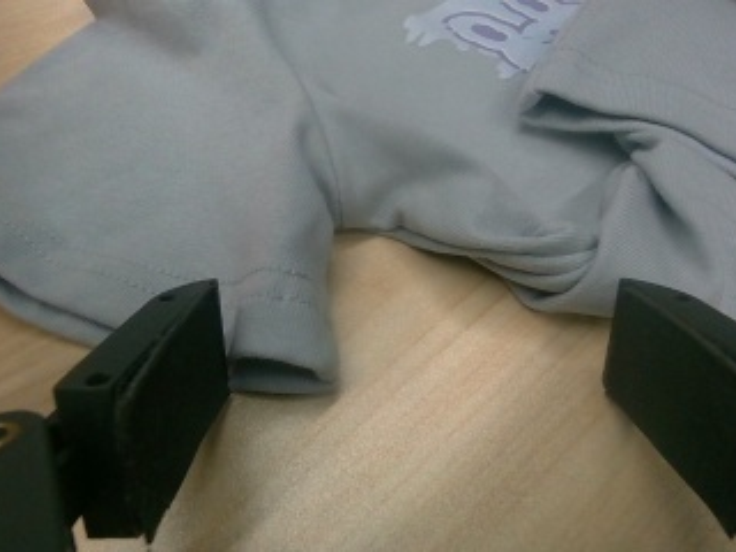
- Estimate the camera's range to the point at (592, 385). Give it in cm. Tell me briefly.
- Looks like 10 cm.
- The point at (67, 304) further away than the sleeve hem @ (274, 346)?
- Yep.
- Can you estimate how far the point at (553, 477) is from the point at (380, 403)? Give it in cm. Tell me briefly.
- Looks like 3 cm.
